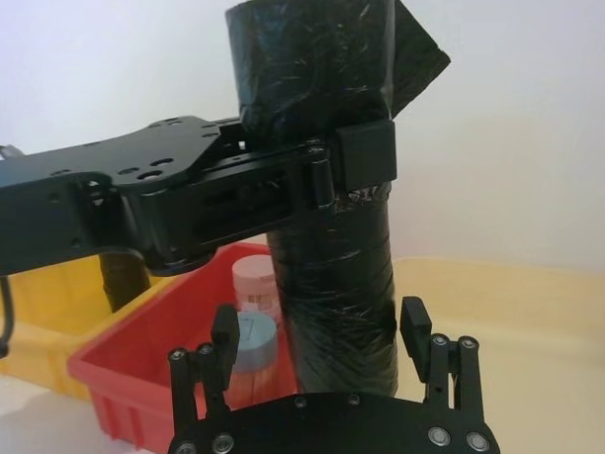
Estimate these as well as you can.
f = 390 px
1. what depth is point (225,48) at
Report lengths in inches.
18.2 in
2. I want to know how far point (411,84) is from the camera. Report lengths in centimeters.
13.7 cm
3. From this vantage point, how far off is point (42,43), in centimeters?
56.4 cm
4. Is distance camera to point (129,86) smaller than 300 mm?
no
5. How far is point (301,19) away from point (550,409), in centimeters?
36.2 cm
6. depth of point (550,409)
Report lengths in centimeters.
31.8 cm
